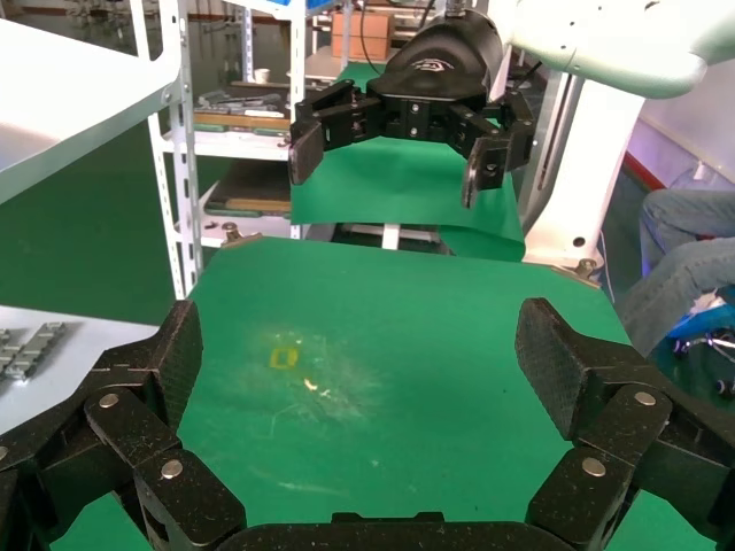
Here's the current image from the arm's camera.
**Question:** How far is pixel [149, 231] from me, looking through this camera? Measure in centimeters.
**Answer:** Roughly 216.9 centimeters.

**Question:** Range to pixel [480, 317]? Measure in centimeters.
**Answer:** Somewhere near 66.8 centimeters.

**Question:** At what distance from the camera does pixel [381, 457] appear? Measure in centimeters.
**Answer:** It's roughly 47.0 centimeters from the lens.

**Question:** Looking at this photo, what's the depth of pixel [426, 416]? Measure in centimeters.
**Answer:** About 52.0 centimeters from the camera.

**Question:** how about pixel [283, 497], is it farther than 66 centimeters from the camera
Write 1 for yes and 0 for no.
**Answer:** 0

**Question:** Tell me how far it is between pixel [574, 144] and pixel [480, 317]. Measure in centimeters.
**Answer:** ~116.7 centimeters

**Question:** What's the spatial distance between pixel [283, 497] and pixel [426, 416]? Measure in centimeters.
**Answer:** That's roughly 17.1 centimeters.

